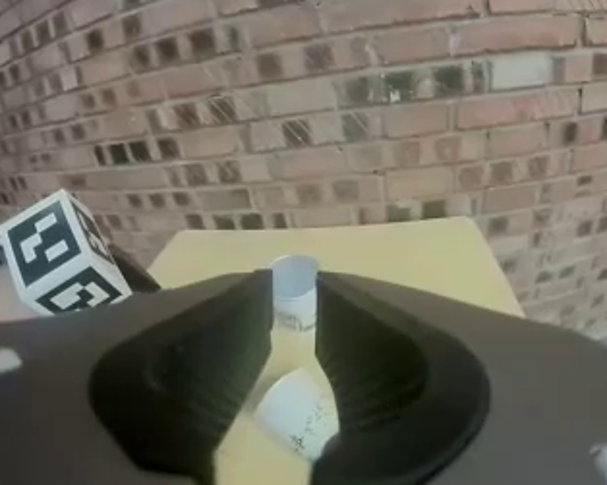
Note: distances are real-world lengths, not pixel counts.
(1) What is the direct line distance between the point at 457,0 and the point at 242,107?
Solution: 384 mm or so.
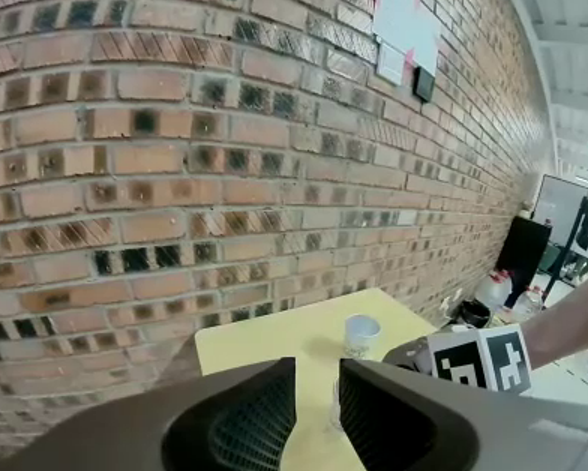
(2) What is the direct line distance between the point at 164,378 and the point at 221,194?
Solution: 492 mm or so.
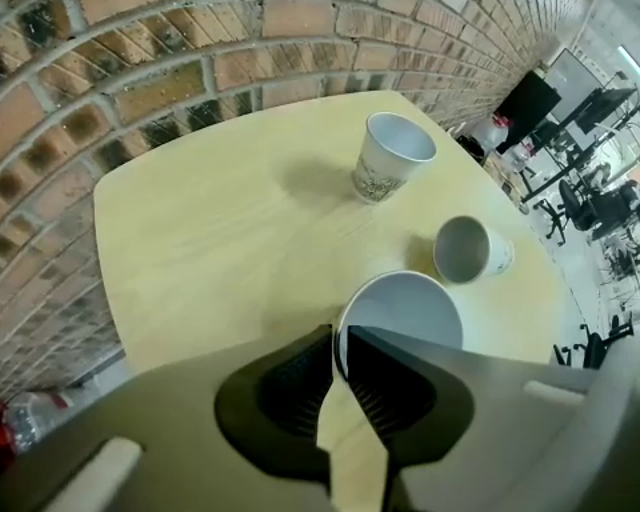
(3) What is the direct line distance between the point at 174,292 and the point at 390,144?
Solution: 268 mm or so.
